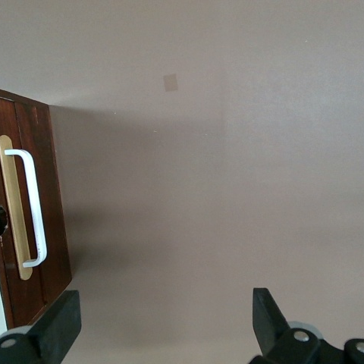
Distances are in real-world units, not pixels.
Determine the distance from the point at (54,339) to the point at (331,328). About 66.0 cm.
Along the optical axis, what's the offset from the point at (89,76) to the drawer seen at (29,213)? About -10.1 cm.
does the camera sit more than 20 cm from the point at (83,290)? Yep.
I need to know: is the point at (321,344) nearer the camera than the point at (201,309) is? Yep.
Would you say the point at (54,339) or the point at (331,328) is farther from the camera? The point at (331,328).
